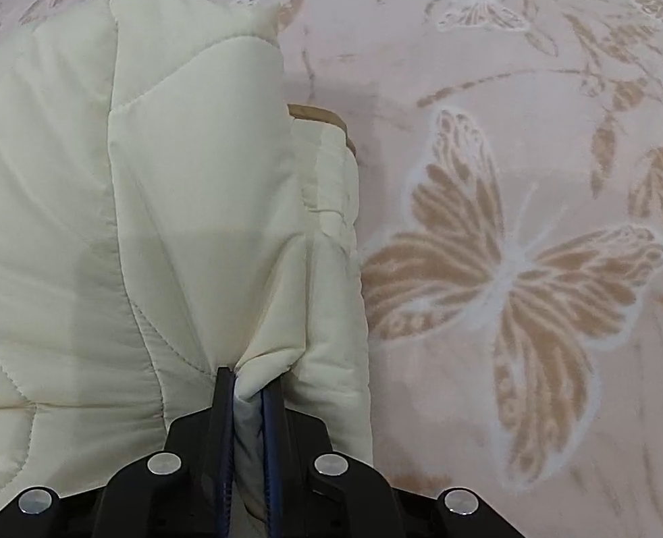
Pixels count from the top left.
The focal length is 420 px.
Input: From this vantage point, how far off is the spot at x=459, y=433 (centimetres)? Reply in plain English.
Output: Looking through the camera, the spot at x=459, y=433 is about 12.1cm away.
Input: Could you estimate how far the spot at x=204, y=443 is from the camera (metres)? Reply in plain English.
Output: The spot at x=204, y=443 is at a depth of 0.083m.
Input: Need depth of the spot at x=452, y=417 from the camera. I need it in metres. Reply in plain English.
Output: From the lens, the spot at x=452, y=417 is about 0.123m away.
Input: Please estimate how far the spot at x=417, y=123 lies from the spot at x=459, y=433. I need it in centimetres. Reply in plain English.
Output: The Euclidean distance from the spot at x=417, y=123 to the spot at x=459, y=433 measures 12.3cm.
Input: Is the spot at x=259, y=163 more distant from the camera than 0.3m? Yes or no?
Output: No.
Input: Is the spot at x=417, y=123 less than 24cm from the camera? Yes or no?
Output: Yes.
